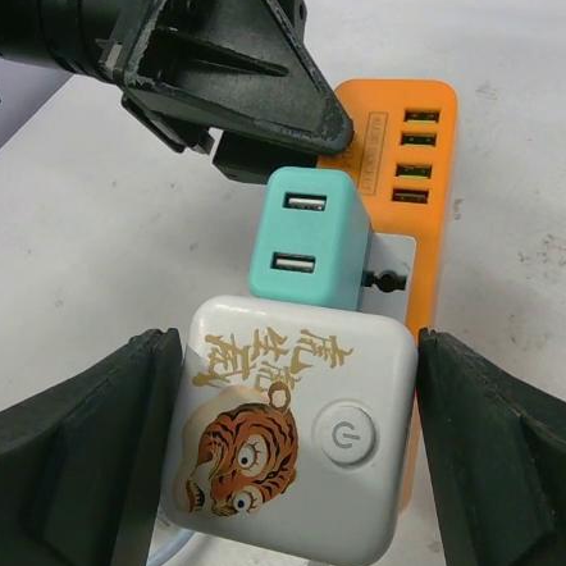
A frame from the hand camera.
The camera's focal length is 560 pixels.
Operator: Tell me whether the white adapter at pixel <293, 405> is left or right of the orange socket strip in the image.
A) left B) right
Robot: A)
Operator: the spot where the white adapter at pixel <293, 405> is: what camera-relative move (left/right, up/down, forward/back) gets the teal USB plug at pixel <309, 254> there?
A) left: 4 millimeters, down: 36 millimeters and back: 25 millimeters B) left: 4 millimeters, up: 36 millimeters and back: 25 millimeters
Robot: A)
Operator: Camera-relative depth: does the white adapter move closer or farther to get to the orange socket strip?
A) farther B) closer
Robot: A)
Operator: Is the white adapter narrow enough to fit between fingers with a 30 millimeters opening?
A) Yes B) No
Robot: B)
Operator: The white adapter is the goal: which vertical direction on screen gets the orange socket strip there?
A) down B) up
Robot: A)
